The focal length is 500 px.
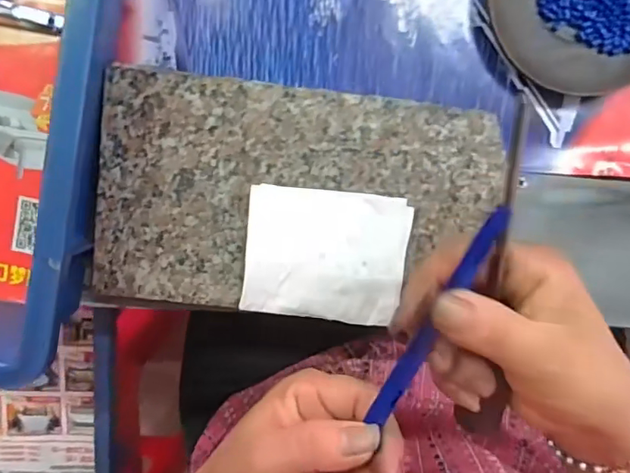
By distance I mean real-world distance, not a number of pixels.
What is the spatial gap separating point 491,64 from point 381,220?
0.395 feet

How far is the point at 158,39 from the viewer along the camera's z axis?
11.88 inches

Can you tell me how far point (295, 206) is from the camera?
28.9 cm

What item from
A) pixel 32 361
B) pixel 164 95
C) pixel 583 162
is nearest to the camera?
pixel 32 361

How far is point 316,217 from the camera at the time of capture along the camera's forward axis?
0.958 feet

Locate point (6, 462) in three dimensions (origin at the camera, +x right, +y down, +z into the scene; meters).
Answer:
(-0.321, 0.234, 0.517)

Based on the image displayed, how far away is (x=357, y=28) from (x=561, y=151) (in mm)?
149

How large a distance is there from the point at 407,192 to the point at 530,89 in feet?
0.339

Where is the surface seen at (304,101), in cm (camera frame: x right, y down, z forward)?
(-0.6, -7.8, 28.5)

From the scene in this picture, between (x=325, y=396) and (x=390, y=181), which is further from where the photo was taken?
(x=390, y=181)

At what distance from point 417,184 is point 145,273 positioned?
0.171 metres

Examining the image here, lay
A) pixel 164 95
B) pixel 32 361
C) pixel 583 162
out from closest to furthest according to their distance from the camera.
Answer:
pixel 32 361, pixel 164 95, pixel 583 162

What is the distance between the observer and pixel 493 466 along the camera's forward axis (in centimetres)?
28.6

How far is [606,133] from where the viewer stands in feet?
1.026

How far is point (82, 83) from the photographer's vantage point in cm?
23.4

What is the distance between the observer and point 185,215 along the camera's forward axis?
29.4 cm

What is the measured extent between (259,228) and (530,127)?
0.179 m

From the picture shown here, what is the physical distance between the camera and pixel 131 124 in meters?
0.285

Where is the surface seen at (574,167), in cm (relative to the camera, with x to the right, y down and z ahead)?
(16.2, -4.3, 31.1)

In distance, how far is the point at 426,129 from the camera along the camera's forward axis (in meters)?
0.288

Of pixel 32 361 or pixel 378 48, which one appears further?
pixel 378 48

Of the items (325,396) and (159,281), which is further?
(159,281)

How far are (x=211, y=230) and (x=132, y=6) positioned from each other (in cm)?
14.2
